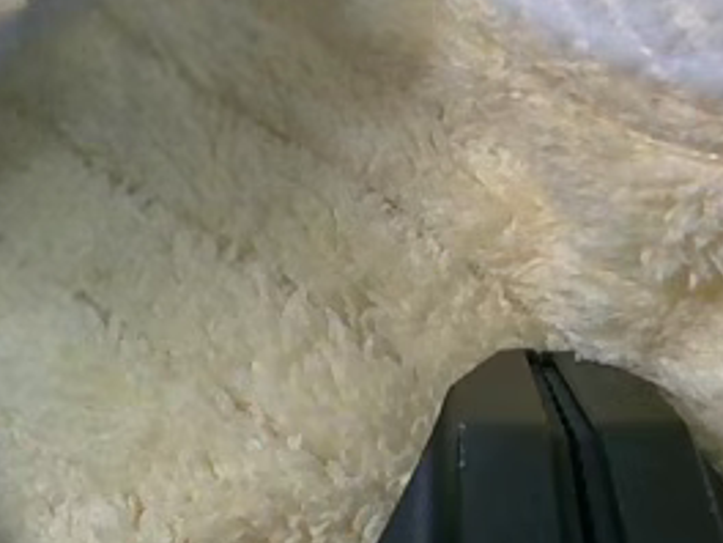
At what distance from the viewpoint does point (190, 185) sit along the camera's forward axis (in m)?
0.10

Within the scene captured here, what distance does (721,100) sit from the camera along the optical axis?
0.283 feet

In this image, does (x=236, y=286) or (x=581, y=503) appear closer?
(x=581, y=503)

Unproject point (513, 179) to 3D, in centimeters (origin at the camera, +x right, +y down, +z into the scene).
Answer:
(1.4, -0.8, 9.8)

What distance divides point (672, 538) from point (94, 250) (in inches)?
2.32

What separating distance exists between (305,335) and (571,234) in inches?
0.99

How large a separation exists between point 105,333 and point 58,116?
2.4 centimetres

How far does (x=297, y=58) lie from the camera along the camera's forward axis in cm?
10.8

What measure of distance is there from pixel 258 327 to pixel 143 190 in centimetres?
1.9

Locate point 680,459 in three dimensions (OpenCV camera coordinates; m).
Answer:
(0.023, 0.013, 0.075)

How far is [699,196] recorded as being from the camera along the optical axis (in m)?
0.09

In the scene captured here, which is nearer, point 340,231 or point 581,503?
point 581,503

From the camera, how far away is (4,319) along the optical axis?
0.327ft

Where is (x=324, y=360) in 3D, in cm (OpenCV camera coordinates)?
(-0.3, 0.8, 9.5)

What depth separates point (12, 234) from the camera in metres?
0.10

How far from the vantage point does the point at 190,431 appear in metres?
0.09

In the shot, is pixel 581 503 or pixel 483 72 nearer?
pixel 581 503

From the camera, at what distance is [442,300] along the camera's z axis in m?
0.10

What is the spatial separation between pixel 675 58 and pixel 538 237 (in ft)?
0.06

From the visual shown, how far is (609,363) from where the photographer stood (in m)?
0.09

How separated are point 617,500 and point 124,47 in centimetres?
6.8
